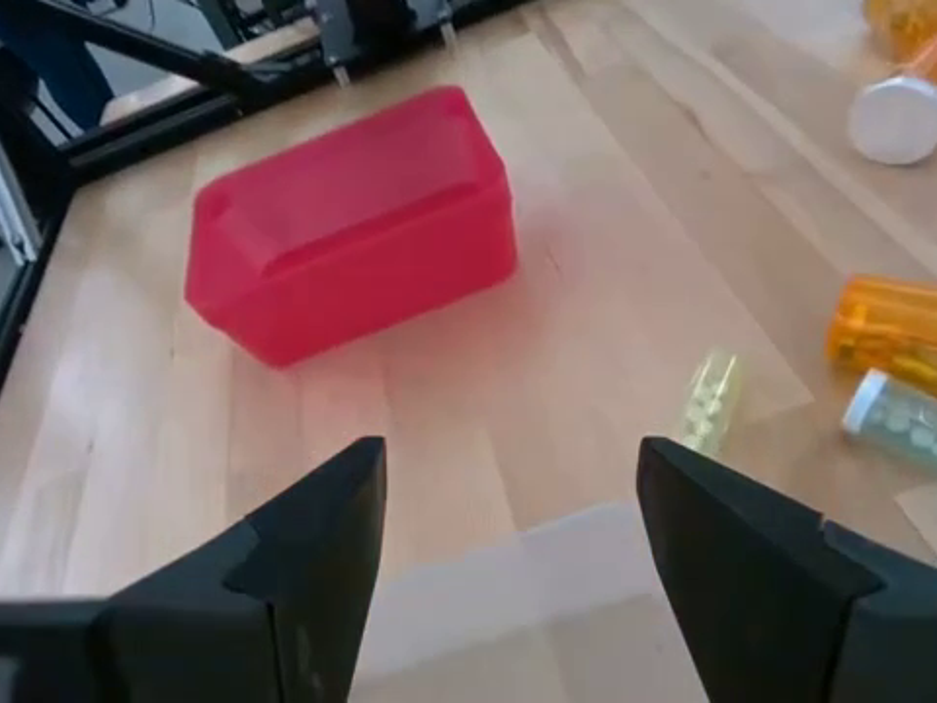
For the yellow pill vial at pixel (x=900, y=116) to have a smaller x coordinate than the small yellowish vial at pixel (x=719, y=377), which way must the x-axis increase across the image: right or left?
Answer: left
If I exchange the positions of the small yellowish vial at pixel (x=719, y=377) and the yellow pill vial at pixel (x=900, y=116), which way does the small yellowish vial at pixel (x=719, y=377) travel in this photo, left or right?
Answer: right
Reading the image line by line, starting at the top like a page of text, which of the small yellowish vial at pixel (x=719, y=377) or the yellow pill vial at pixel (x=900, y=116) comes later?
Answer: the small yellowish vial
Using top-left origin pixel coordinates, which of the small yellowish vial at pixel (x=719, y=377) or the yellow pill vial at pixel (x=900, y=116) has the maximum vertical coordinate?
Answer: the small yellowish vial
